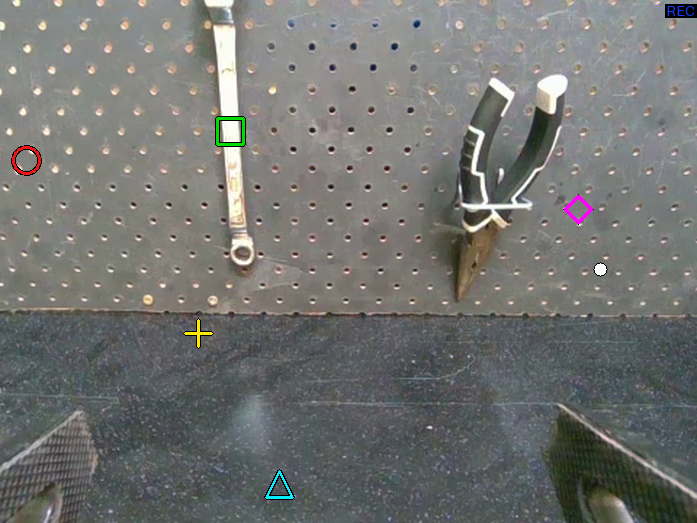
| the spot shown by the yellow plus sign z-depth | 0.351m |
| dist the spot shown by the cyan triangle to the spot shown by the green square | 0.218m |
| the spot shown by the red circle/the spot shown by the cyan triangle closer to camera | The spot shown by the cyan triangle |
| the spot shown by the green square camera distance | 0.308m |
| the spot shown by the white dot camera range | 0.372m |
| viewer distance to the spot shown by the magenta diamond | 0.351m |
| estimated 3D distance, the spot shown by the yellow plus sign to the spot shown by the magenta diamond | 0.293m |
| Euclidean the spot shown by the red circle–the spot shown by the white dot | 0.429m |
